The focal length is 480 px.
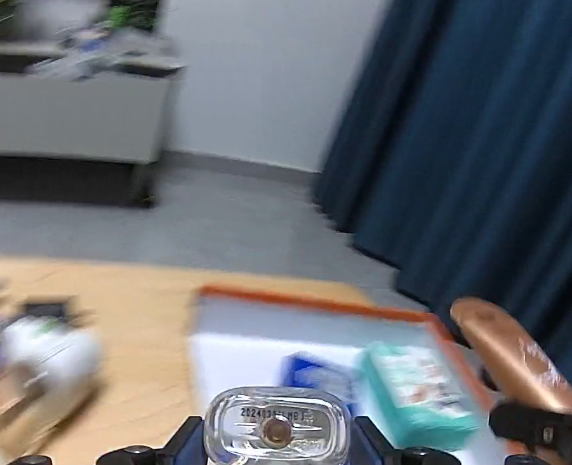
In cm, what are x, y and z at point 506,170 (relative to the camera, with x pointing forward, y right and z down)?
(118.6, 59.3, -18.8)

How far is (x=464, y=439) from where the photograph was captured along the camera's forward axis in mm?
346

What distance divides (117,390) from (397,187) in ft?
4.55

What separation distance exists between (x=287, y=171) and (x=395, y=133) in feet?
1.81

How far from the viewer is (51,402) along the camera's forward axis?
9.68 inches

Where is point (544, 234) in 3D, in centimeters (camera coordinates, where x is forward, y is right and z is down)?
(112.2, 67.8, -2.0)

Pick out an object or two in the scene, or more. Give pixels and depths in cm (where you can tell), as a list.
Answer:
- teal box (418, 398): 35.1 cm
- wooden tabletop (129, 293): 41.3 cm
- small clear glass bottle (275, 438)
- orange-rimmed tray (320, 303): 41.0 cm

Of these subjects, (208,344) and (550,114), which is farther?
(550,114)

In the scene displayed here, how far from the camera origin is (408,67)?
1.53 metres

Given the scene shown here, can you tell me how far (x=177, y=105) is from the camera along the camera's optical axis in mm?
1724

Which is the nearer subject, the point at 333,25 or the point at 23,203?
the point at 23,203

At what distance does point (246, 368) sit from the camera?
37.0 cm

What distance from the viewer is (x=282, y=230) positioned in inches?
64.25

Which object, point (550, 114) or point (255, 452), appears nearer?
point (255, 452)

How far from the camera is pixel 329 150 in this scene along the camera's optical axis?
188.2 cm

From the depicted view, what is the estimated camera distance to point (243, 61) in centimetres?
170.7

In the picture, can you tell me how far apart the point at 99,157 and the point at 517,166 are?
43.72 inches

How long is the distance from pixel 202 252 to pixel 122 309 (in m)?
0.94
